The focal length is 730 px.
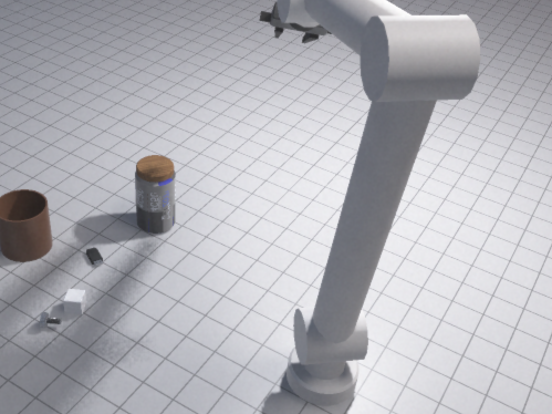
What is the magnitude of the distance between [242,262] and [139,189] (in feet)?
0.741

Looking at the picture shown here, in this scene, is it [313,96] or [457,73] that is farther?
[313,96]

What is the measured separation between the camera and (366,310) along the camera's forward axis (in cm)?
125.4

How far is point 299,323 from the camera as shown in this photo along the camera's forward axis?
1.062 meters

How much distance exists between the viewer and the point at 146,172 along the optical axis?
4.202ft

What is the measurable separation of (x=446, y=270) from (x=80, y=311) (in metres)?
0.652

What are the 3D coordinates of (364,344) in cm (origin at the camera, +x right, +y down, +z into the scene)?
(12.4, 19.3, 104.0)

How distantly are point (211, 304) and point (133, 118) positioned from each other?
0.608 m

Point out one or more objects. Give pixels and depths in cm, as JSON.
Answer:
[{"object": "mug", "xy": [20, 234], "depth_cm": 122.7}, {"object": "jar", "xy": [155, 194], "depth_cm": 129.5}, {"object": "cube", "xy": [74, 301], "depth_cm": 116.7}]

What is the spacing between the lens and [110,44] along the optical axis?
6.377ft

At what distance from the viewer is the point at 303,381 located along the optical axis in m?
1.079

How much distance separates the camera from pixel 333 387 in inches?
42.31

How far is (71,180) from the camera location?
146.0cm

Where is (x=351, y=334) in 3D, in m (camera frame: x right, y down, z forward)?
(0.105, 0.178, 1.035)

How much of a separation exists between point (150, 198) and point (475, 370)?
2.012ft

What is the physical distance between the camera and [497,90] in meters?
1.923
